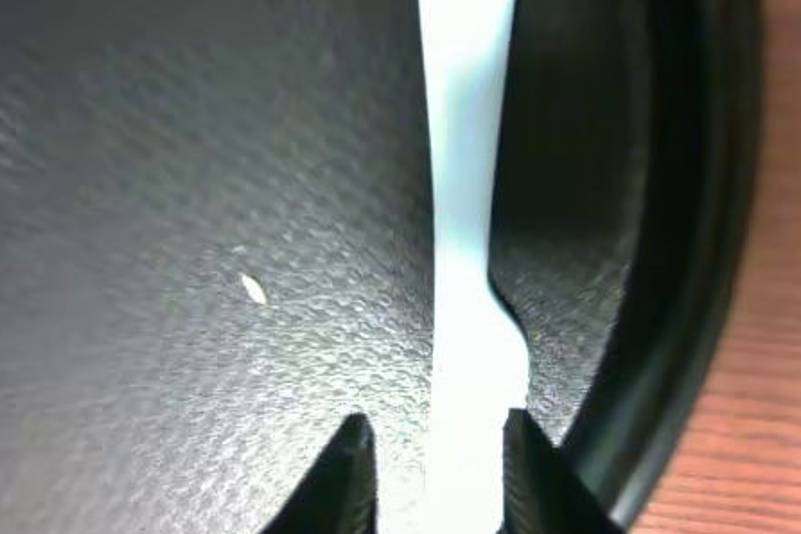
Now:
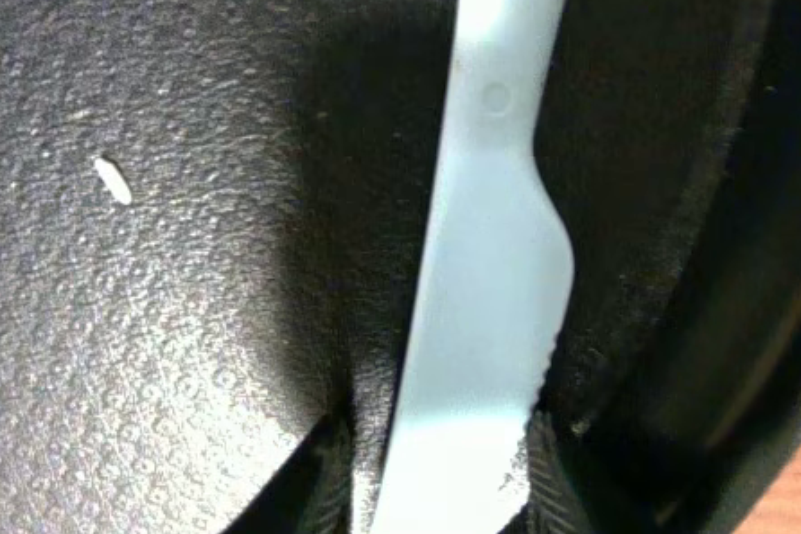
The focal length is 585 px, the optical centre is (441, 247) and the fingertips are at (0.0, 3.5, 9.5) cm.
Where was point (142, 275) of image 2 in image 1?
[261, 348]
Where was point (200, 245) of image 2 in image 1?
[299, 330]
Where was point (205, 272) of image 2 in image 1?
[301, 348]
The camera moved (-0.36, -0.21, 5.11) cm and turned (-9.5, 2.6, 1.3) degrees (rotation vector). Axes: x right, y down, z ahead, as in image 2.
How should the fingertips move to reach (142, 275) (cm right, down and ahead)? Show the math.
In image 1: (261, 348)
Lens distortion: small
With the camera's turn undone = (261, 348) rotated by (9.5, -2.6, -1.3) degrees = (236, 255)
Shift in x = 236 - 142 = 94 px
Pixels from centre = 236 - 441 = -205 px
Depth = (focal length · move right - pixels from centre · move ahead) / shift = (585 · (-0.36) - (-205) · 5.11) / 94 = (-210.6 - (-1047.55)) / 94 = 836.95 / 94 = 8.9 cm
Right of the camera = (x - centre x) · depth / focal length = (142 - 441) · 8.9 / 585 = -4.5 cm
Down from the camera = (y - centre y) · depth / focal length = (275 - 247) · 8.9 / 585 = 0.4 cm
Offset = (right, down, depth) - fingertips = (-4.5, 0.4, 8.9) - (0.0, 3.5, 9.5) = (-4.5, -3.1, -0.6) cm
Between the fingers? no
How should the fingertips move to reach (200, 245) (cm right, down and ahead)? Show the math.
In image 1: (299, 330)
Lens distortion: small
With the camera's turn undone = (299, 330) rotated by (9.5, -2.6, -1.3) degrees = (273, 236)
Shift in x = 273 - 200 = 73 px
Pixels from centre = 273 - 441 = -168 px
Depth = (focal length · move right - pixels from centre · move ahead) / shift = (585 · (-0.36) - (-168) · 5.11) / 73 = (-210.6 - (-858.48)) / 73 = 647.88 / 73 = 8.9 cm
Right of the camera = (x - centre x) · depth / focal length = (200 - 441) · 8.9 / 585 = -3.7 cm
Down from the camera = (y - centre y) · depth / focal length = (245 - 247) · 8.9 / 585 = 0.0 cm
Offset = (right, down, depth) - fingertips = (-3.7, 0.0, 8.9) - (0.0, 3.5, 9.5) = (-3.7, -3.5, -0.6) cm
Between the fingers? no
